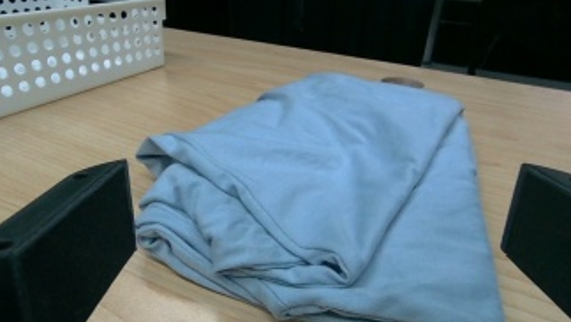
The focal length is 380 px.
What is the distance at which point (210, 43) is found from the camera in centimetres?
60.3

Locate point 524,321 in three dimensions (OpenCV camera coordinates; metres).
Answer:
(0.100, 0.067, 0.162)

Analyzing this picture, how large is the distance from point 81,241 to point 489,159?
296 mm

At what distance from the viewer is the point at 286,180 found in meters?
0.207

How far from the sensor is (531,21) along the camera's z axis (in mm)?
1003

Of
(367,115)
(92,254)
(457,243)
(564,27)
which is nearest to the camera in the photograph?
(92,254)

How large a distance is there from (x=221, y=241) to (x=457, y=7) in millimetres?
1836

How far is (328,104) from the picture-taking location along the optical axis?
29.1cm

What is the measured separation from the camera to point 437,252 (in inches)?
6.56

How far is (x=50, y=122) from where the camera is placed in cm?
31.8

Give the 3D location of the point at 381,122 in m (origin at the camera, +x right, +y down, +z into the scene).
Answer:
(0.064, -0.026, 0.257)

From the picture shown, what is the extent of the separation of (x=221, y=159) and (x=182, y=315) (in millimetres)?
83

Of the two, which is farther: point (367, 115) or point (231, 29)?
point (231, 29)

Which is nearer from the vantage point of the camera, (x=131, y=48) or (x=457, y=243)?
(x=457, y=243)

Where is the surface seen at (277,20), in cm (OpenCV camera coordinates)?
(-3.5, -60.7, 164.2)

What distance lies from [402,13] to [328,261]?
6.644 ft

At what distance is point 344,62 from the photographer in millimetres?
537

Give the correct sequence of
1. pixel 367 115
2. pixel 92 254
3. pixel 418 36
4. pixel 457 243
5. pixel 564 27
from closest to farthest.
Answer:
1. pixel 92 254
2. pixel 457 243
3. pixel 367 115
4. pixel 564 27
5. pixel 418 36

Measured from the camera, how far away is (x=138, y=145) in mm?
289

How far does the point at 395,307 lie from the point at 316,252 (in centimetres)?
3.8

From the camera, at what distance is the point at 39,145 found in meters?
0.282

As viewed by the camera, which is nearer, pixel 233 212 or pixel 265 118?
pixel 233 212

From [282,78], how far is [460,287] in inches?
13.67
